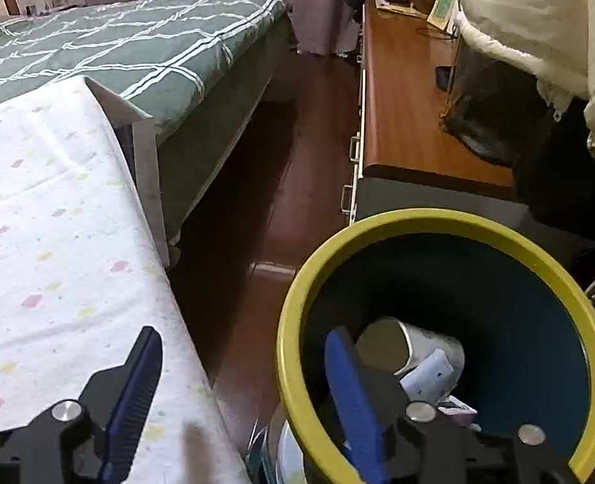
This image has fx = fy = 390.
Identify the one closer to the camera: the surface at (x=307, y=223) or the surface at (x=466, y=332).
The surface at (x=466, y=332) is in front.

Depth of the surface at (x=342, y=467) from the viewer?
15.8 cm or so.

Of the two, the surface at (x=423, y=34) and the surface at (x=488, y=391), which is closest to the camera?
Closer: the surface at (x=488, y=391)

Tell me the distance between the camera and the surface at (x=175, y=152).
Somewhere near 88.0 cm.

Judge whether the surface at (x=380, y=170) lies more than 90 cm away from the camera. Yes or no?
No.

